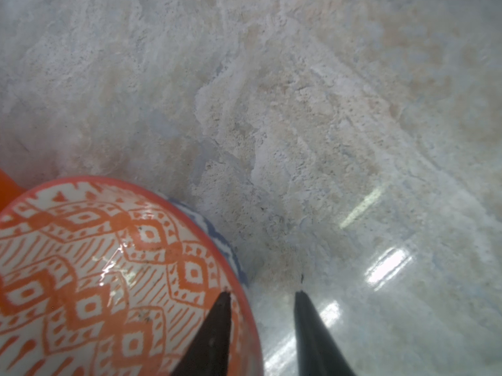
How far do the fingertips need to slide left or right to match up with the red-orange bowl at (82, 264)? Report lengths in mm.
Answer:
Left 94 mm.
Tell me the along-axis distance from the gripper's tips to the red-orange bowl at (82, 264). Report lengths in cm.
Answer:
1.9 cm.
